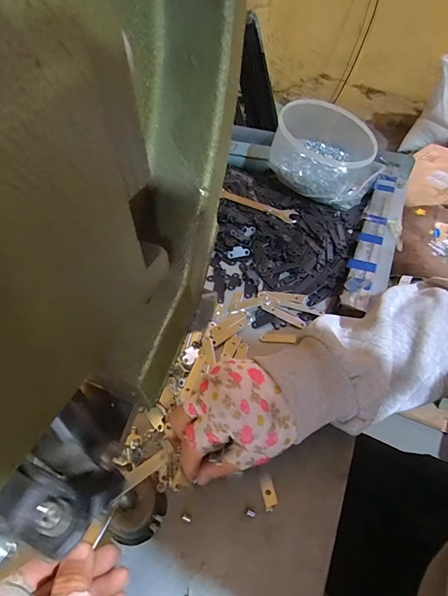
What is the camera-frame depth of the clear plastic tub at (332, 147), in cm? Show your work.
Opposite edges: (274, 135), (381, 170)
Real span parallel to the image plane ≈ 17.4 cm
Apparent span = √((381 − 274)² + (170 − 135)²) = 113 px
Focal length ≈ 360 px
Distance from the camera = focal length × real span / apparent span = 360 × 17.4 / 113 = 55.4 cm
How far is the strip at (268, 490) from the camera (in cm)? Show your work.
Opposite edges: (262, 474), (272, 511)
Real span parallel to the image plane ≈ 3.1 cm
Apparent span = √((272 − 262)² + (511 − 474)²) = 38 px
Distance from the camera = focal length × real span / apparent span = 360 × 3.1 / 38 = 29.4 cm
